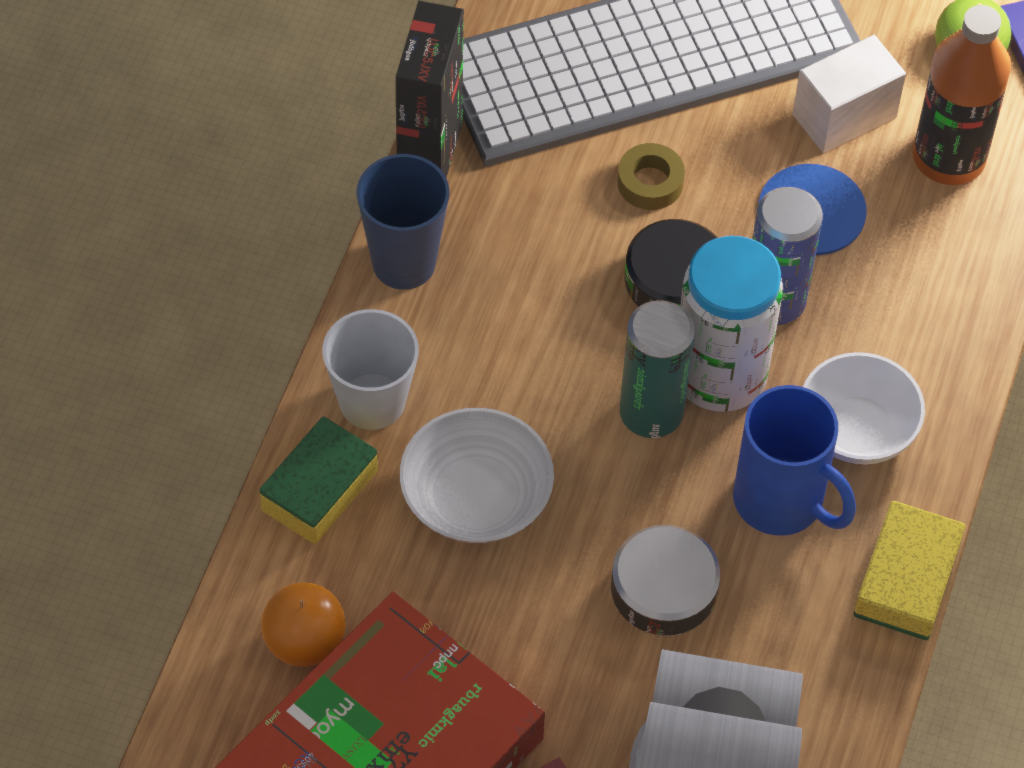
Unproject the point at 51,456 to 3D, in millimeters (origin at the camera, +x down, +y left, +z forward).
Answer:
(83, 529, 3576)

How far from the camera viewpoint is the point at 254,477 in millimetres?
2523

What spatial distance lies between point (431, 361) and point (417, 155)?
0.587 feet

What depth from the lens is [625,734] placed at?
241.1 centimetres

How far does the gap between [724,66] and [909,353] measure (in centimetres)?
32.0

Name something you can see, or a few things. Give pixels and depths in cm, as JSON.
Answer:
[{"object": "sponge", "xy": [909, 570], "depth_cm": 245.5}]

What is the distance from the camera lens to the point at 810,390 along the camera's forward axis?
8.021ft

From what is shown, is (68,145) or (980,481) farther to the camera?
(68,145)

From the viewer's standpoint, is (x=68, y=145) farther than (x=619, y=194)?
Yes

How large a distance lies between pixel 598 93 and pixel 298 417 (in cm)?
40.8

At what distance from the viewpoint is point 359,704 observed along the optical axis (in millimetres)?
2364

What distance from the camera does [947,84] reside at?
2580 mm

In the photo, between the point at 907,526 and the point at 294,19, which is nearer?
the point at 907,526

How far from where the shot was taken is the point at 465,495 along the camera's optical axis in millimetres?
2514

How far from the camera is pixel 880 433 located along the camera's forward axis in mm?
2553

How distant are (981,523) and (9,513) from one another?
1.108 m

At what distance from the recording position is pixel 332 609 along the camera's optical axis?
240.4 cm

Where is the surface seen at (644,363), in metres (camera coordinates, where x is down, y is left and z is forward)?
(-0.016, -0.104, 2.452)
